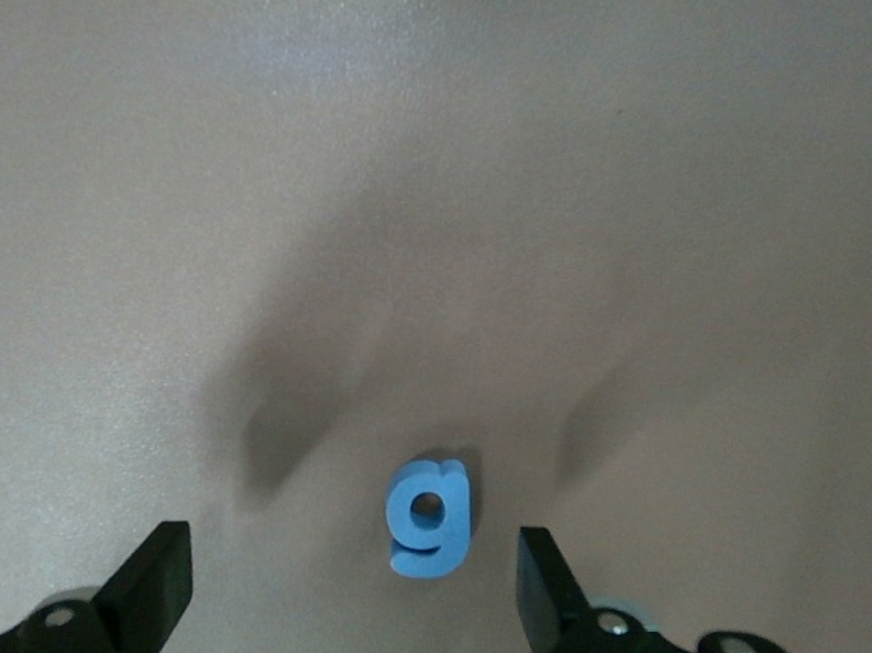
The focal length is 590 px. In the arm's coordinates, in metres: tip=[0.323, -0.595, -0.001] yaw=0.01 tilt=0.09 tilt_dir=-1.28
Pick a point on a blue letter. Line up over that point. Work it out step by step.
Blue letter: pixel (432, 541)
Spot straight below the gripper: (355, 540)
Error right in the image ≈ 0.022 m
Error up in the image ≈ 0.003 m
Image right, in the arm's axes = (cos(yaw), sin(yaw)) = (cos(0.01), sin(0.01)) = (1.000, 0.010)
Image up, in the arm's axes = (-sin(yaw), cos(yaw)) = (-0.010, 1.000)
Move = error right × image right + error up × image up = 0.022 × (1.000, 0.010) + 0.003 × (-0.010, 1.000) = (0.022, 0.003) m
Goal = tip + move = (0.323, -0.595) + (0.022, 0.003) = (0.345, -0.592) m
Distance to move = √(0.022² + 0.003²) = 0.022 m
Lined up before the move (within 0.02 m)? 0.022 ≥ 0.02, so no
